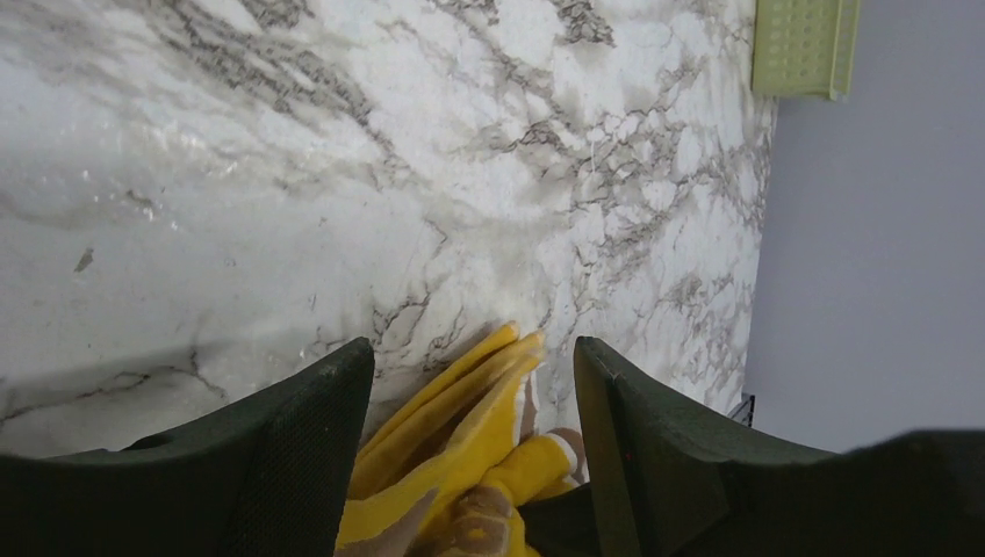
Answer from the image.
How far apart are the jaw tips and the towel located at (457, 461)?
3.3 inches
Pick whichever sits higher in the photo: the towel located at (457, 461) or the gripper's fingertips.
the gripper's fingertips
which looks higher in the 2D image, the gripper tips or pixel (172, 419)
the gripper tips
